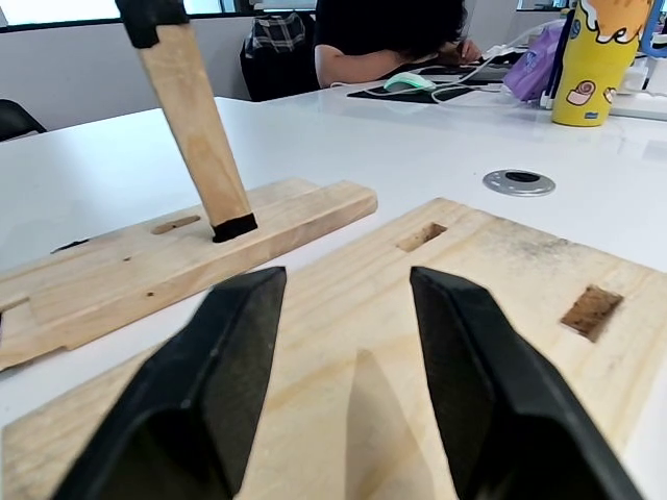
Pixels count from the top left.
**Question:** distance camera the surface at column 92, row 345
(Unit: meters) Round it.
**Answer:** The camera is 0.16 m from the surface at column 92, row 345.

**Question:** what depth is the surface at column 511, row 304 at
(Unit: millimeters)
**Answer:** About 134 mm.

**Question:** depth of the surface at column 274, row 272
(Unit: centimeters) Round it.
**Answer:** 10 cm or so.

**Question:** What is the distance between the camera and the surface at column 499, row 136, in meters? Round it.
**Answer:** Looks like 0.41 m.

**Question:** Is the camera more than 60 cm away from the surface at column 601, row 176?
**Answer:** No

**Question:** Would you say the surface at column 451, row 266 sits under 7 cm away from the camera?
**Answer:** No

